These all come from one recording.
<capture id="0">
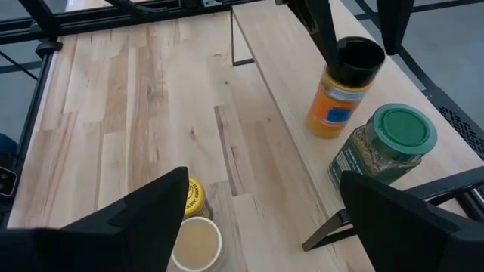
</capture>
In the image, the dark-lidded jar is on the right.
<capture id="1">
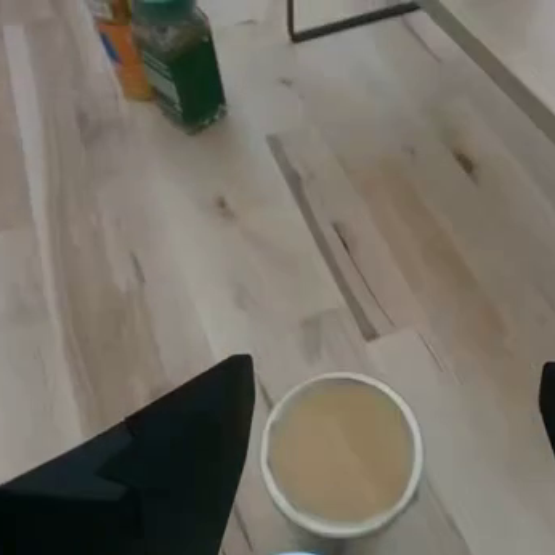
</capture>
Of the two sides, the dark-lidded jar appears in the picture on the left.
